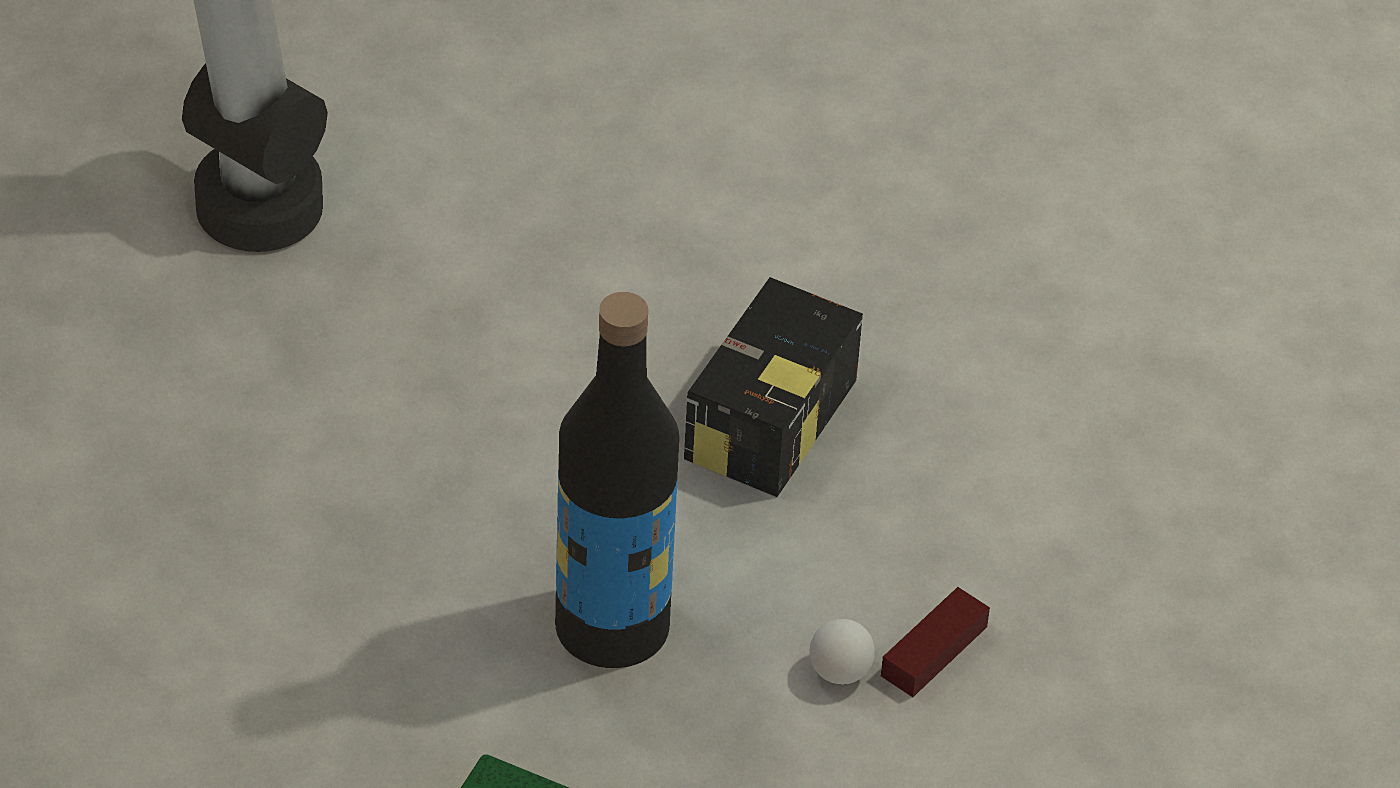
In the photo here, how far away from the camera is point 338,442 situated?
297.5cm

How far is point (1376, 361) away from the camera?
306.4 centimetres

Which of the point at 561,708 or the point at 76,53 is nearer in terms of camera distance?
the point at 561,708

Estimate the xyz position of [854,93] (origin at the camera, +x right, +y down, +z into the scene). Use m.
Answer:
(0.115, -0.224, 3.230)

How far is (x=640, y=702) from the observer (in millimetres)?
2831

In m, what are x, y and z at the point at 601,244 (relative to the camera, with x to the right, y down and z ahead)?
(-0.071, -0.107, 3.113)

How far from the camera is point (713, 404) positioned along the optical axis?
9.583ft

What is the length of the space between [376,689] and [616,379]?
0.298m

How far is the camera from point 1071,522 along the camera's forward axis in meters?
2.951

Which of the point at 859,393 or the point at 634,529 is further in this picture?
the point at 859,393

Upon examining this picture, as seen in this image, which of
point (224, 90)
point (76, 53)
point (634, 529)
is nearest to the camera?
point (634, 529)

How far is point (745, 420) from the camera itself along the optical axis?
2916 mm

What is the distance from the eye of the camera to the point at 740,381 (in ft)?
9.622

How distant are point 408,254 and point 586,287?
0.131 metres

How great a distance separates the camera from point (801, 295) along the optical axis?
2990 millimetres

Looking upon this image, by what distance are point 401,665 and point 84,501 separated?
258mm

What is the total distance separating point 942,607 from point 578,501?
279 mm
